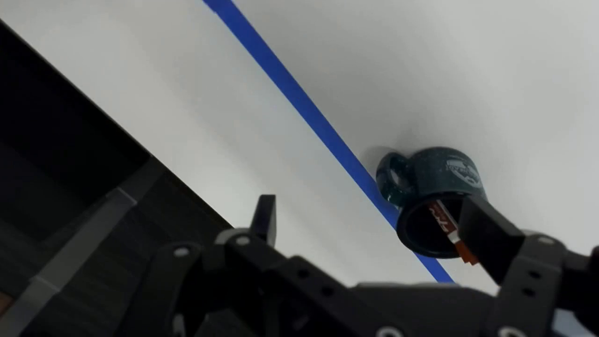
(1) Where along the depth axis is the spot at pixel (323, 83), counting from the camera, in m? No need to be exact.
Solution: The camera is 0.39 m from the spot at pixel (323, 83).
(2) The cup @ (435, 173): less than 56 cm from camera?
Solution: yes
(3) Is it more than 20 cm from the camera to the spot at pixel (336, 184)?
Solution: yes
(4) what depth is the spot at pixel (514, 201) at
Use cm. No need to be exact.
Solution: 44 cm or so.
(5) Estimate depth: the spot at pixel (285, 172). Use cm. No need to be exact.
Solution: It's roughly 49 cm from the lens.
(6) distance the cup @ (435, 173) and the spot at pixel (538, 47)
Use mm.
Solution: Approximately 153 mm.
